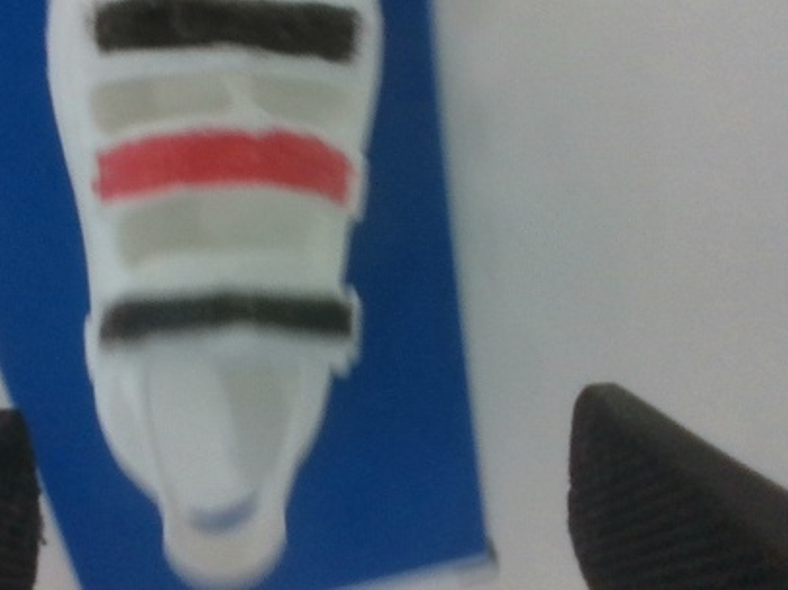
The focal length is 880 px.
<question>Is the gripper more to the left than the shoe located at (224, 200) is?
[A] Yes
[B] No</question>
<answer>B</answer>
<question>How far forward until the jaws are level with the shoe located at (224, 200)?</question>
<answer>1.1 centimeters.</answer>
